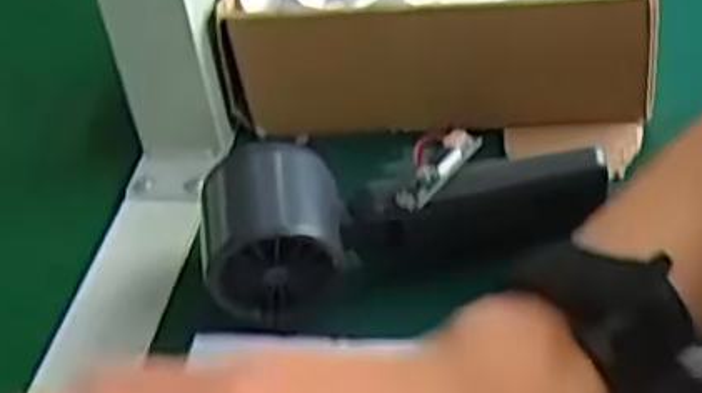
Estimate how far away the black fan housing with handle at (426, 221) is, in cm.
42.9
